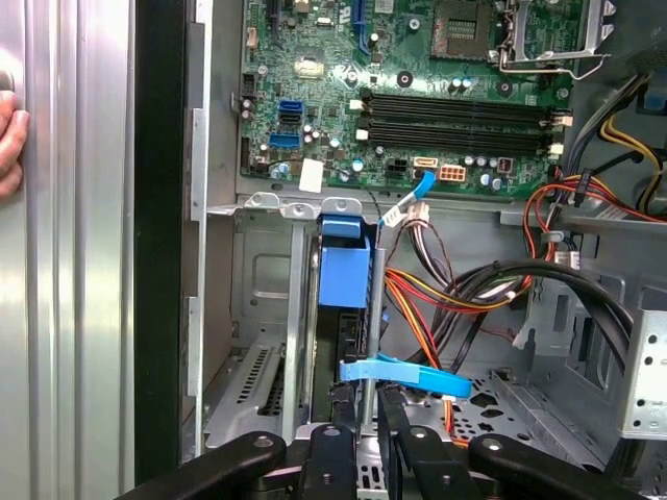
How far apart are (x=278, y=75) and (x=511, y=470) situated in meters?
0.292

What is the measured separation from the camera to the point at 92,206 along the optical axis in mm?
339

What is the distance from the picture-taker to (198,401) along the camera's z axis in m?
0.181

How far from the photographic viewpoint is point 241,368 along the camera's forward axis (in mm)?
289

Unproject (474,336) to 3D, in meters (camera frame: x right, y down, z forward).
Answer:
(0.117, 0.068, 0.341)

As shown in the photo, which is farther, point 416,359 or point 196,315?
point 416,359

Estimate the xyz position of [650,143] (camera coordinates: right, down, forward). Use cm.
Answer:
(25.3, -8.9, 32.4)

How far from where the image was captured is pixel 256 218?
0.336 metres

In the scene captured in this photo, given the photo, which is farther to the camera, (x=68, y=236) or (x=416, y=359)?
(x=68, y=236)

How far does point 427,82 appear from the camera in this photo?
30.9 cm

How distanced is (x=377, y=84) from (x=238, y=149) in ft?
0.384

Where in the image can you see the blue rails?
(344, 277)

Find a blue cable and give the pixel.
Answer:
(402, 373)

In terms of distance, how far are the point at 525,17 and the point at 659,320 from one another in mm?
233

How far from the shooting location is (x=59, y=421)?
14.21 inches

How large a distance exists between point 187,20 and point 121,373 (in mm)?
308

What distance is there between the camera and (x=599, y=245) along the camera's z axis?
266 millimetres

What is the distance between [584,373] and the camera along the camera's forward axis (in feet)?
1.126

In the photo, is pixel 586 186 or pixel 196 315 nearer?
pixel 196 315
